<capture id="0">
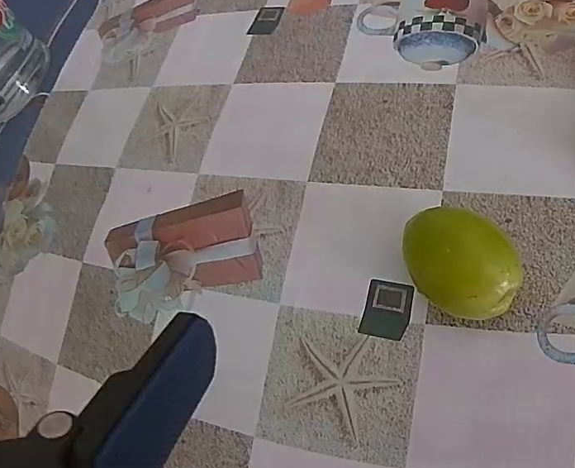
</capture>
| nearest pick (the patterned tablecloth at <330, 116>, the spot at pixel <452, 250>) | the spot at pixel <452, 250> |
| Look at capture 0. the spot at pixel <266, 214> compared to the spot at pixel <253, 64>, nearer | the spot at pixel <266, 214> |
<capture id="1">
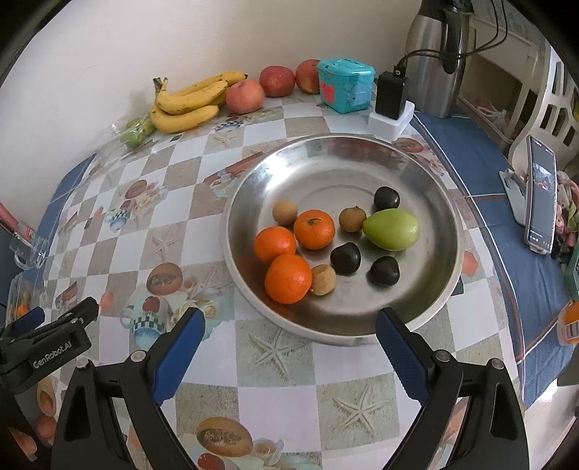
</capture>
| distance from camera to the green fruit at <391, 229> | 18 centimeters |
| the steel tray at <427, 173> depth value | 20 centimeters |
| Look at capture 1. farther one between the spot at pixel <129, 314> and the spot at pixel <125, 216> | the spot at pixel <125, 216> |
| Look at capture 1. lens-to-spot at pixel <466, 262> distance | 18 centimeters |
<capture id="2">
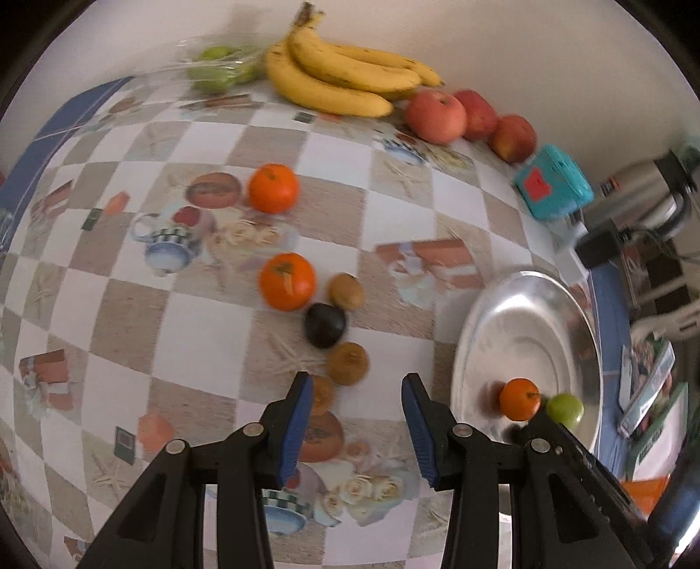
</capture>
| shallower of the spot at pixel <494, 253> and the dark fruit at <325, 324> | the dark fruit at <325, 324> |
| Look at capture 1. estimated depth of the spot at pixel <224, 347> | 18 centimeters |
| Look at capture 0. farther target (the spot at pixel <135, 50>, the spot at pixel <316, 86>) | the spot at pixel <135, 50> |
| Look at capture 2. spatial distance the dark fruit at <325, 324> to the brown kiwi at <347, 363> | 3 centimeters |
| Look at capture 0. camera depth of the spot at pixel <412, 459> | 18 centimeters |
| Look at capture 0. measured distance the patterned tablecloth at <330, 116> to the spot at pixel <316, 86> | 2 centimeters |
